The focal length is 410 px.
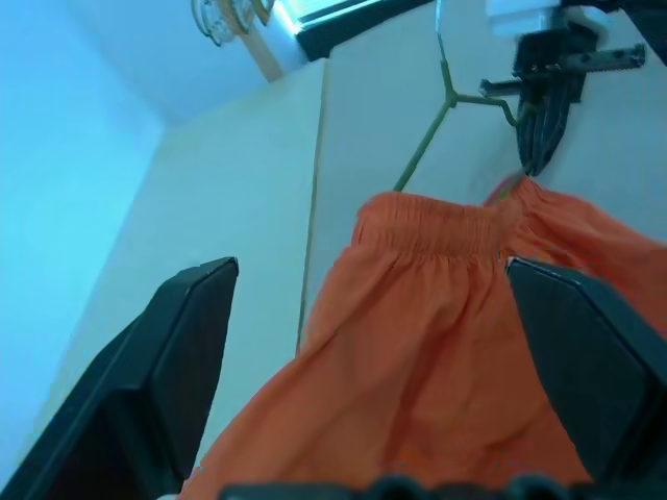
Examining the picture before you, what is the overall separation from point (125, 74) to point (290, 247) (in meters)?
0.59

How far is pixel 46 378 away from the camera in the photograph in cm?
54.9

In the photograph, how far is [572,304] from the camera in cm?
7.9

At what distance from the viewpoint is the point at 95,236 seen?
0.67m

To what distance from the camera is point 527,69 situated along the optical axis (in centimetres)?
32.0

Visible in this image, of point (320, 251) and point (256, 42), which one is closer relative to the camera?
point (320, 251)

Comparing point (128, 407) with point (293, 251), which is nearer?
point (128, 407)

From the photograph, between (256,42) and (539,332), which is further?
(256,42)

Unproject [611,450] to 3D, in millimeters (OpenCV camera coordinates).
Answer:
(47, 34, 68)

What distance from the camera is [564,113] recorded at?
1.082 feet

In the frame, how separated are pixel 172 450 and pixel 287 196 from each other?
1.683ft

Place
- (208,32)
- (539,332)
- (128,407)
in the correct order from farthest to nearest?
(208,32) > (539,332) > (128,407)

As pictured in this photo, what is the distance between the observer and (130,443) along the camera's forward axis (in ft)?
0.20

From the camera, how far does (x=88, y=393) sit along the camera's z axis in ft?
0.20

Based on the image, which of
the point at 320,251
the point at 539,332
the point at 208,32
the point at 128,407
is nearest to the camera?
the point at 128,407

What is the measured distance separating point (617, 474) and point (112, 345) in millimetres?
86

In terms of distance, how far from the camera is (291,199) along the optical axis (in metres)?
0.56

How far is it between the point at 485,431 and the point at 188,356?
251 millimetres

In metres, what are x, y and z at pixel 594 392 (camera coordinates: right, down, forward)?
(0.047, 0.025, 0.072)

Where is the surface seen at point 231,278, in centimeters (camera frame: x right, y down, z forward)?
(-2.4, 0.7, 10.0)

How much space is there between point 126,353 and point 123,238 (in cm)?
73.4

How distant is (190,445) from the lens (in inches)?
2.87

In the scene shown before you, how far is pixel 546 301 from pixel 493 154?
1.222ft
